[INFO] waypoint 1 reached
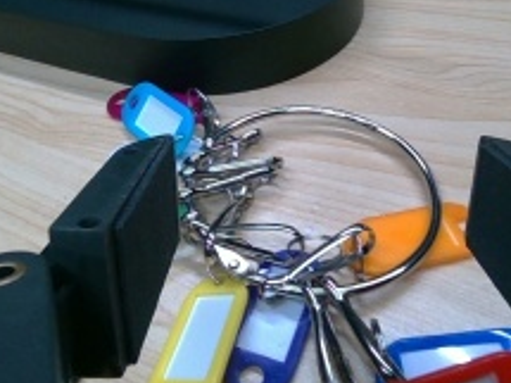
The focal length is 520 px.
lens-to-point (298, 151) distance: 20.6 centimeters
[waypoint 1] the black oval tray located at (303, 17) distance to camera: 21.8 centimeters
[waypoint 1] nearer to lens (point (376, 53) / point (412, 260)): Point (412, 260)
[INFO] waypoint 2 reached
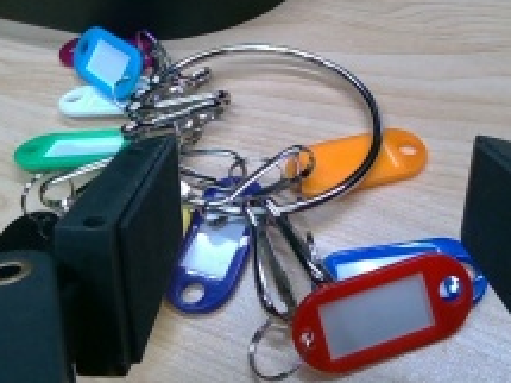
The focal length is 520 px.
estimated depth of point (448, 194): 16.3 centimeters
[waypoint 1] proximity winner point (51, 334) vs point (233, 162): Point (51, 334)
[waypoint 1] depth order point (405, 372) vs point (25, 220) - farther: Point (25, 220)
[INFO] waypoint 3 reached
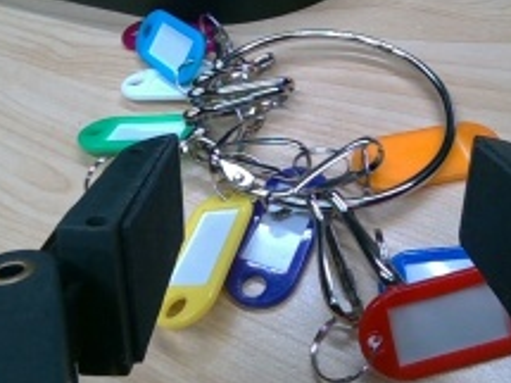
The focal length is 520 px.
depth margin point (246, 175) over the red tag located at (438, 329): 3.5 centimeters
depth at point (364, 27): 21.3 centimeters
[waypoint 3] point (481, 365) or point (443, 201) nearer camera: Point (481, 365)
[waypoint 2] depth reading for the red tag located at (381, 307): 13.0 centimeters
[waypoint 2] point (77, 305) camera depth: 7.1 centimeters
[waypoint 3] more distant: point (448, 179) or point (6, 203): Point (6, 203)
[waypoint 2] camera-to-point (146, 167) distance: 8.7 centimeters
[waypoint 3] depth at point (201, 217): 16.0 centimeters
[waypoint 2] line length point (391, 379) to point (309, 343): 2.2 centimeters
